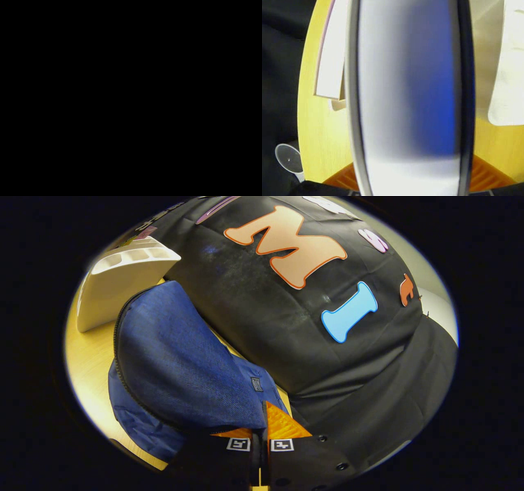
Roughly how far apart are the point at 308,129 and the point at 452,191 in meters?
0.453

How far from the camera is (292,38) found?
599 mm

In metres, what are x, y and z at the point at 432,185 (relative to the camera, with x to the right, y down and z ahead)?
(0.015, 0.044, 0.072)

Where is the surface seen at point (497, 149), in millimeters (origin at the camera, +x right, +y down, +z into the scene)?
(275, 174, 437)

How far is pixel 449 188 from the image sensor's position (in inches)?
2.80

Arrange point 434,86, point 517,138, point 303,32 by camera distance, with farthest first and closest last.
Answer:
point 303,32
point 517,138
point 434,86

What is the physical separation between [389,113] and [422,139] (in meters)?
0.017

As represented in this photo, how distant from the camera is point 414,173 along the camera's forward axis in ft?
0.235

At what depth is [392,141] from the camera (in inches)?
2.76

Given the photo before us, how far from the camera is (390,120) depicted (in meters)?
0.069

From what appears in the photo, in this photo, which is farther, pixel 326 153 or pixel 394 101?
pixel 326 153

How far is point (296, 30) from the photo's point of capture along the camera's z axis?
23.03 inches

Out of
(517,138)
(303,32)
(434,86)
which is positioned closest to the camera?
(434,86)

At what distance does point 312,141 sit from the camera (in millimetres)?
454

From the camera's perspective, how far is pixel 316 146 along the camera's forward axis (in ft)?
1.494

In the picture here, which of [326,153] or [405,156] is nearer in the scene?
[405,156]

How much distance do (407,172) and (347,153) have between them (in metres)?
0.420

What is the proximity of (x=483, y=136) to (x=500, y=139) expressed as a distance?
61mm

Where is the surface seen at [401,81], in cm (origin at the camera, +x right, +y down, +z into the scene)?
(0.3, -0.7, 6.7)

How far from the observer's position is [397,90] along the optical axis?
0.067 meters

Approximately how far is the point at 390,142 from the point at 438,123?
0.020 meters

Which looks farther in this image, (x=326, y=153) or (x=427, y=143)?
(x=326, y=153)

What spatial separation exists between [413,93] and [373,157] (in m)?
0.034
